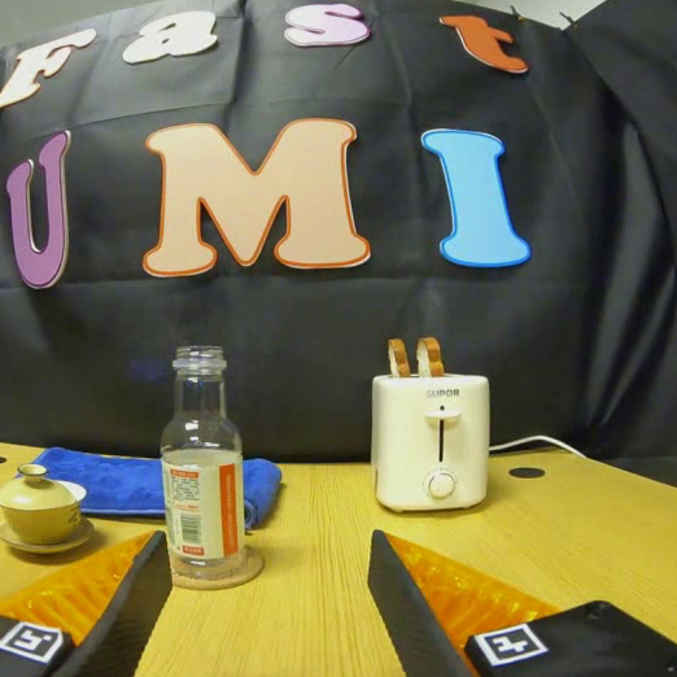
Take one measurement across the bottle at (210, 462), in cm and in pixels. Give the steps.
Physical size ~ 5.9 cm
Opposite edges: (162, 465), (240, 461)
Apparent size = sqrt((240 - 162)**2 + (465 - 461)**2) = 78 px
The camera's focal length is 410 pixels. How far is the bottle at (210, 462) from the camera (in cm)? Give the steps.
Depth = focal length * physical size / apparent size = 410 * 5.9 / 78 = 31.0 cm
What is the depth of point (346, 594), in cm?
27.5
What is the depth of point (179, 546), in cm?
29.5
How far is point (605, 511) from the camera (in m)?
0.344
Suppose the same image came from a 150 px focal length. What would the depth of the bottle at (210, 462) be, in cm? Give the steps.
Depth = focal length * physical size / apparent size = 150 * 5.9 / 78 = 11.3 cm
